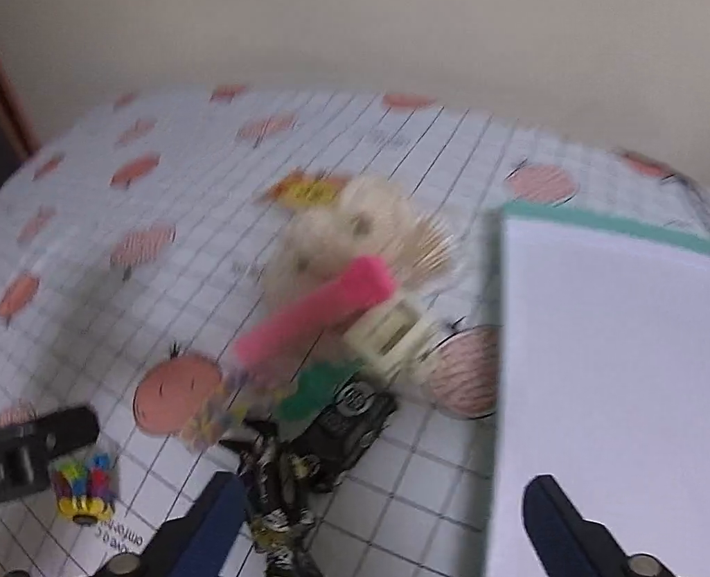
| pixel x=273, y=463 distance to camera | 19.7 cm |
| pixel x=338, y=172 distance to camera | 40.7 cm |
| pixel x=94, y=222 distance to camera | 42.9 cm |
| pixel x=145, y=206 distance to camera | 42.5 cm |
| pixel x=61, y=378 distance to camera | 28.9 cm |
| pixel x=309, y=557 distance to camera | 17.7 cm |
